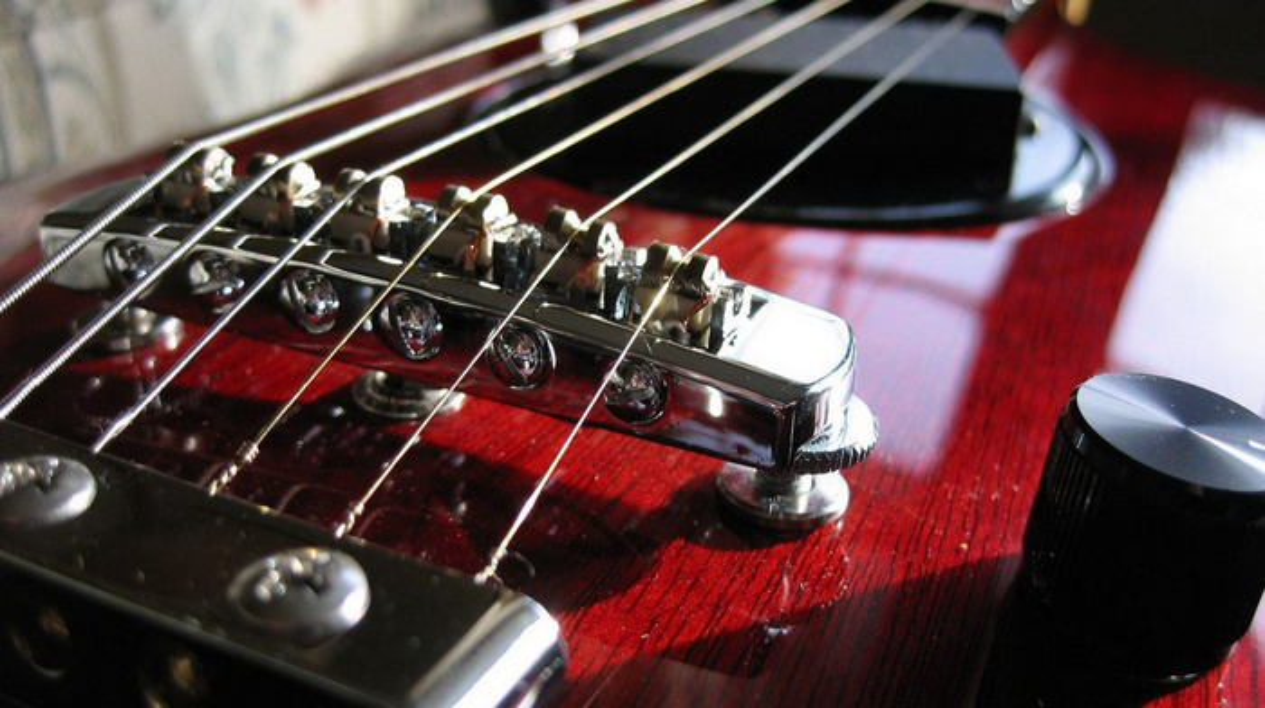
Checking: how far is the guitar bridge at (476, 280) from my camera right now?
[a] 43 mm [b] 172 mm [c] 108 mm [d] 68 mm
b
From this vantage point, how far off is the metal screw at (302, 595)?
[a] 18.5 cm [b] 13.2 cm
b
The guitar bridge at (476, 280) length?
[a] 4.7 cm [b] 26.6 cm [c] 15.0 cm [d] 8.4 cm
d
